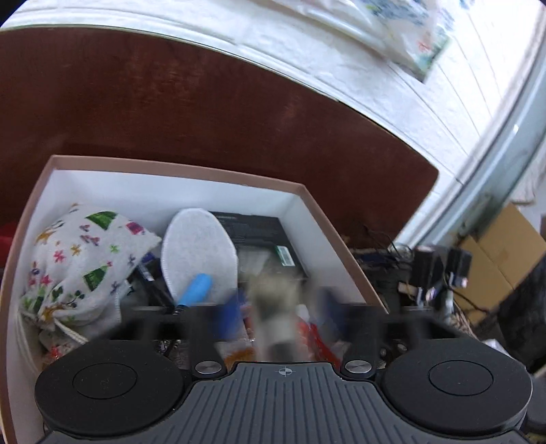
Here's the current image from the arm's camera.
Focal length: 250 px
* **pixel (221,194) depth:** 281 mm
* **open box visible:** yes
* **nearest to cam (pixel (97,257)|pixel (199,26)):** pixel (97,257)
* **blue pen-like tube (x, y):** (196,289)
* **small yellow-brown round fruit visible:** no
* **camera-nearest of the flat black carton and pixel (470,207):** the flat black carton
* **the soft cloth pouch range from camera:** 130 mm
